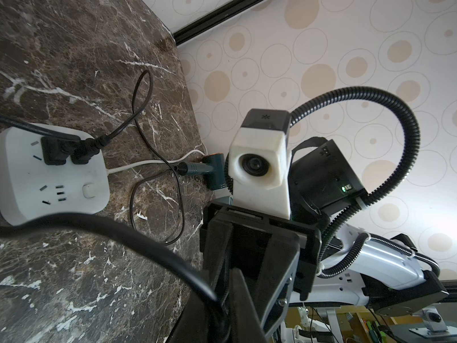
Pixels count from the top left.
**Question:** how far ahead of the gripper tips is the white power strip along its axis
Report lengths in inches.
**Answer:** 4 inches.

**Question:** To grab the white power strip, do I steer left or right?
**Answer:** Left, no doubt.

